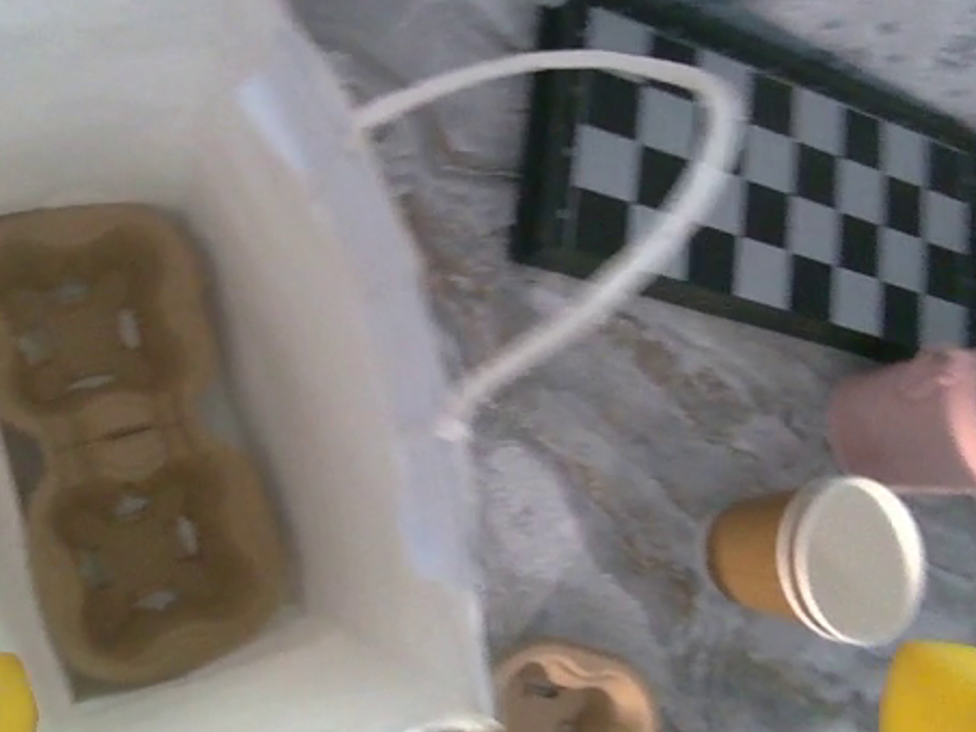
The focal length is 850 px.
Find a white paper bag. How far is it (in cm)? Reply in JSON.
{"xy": [366, 398], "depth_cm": 26.6}
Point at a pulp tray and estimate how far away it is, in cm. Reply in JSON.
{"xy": [117, 441], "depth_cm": 37.9}
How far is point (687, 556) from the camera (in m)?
0.536
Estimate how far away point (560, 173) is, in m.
0.496
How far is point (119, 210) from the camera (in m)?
0.396
